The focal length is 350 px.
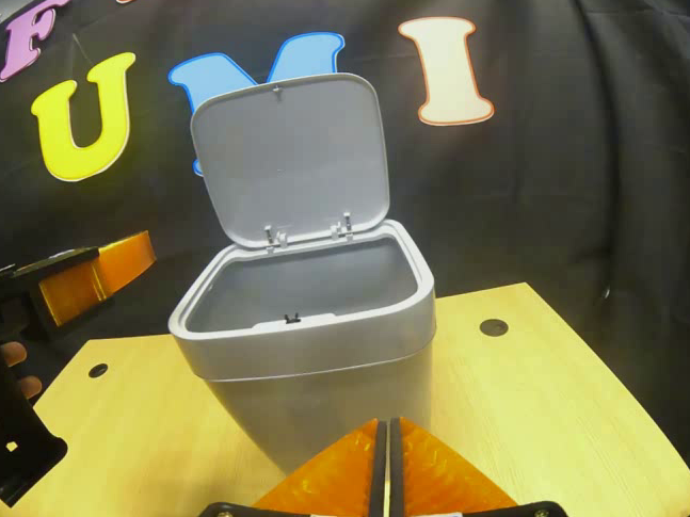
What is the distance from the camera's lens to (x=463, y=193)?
65.8cm

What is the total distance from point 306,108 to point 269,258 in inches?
7.34

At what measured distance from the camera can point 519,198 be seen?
0.663m

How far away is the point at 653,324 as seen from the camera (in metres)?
0.526

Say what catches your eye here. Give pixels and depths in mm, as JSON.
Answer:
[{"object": "tabletop", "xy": [141, 442], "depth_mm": 389}, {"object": "garbage bin", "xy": [311, 346], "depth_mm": 208}, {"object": "lid", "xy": [290, 160], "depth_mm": 340}]

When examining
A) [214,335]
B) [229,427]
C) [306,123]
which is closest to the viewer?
[214,335]

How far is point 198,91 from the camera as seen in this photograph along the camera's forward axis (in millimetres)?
539

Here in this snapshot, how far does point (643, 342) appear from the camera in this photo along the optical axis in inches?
21.66

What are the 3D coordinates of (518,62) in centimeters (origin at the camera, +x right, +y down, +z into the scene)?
(34.4, -48.5, 54.0)

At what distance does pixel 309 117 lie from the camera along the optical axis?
0.318 metres

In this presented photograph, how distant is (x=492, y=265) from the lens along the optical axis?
0.722m

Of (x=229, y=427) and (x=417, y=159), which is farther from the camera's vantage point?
(x=417, y=159)

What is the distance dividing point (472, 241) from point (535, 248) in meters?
0.168

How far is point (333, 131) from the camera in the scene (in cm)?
32.8

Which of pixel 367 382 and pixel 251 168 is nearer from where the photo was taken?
pixel 367 382

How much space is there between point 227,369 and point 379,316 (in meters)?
0.114

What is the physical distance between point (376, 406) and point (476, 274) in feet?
1.866

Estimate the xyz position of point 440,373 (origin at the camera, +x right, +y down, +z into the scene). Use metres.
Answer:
(0.144, 0.200, 0.480)
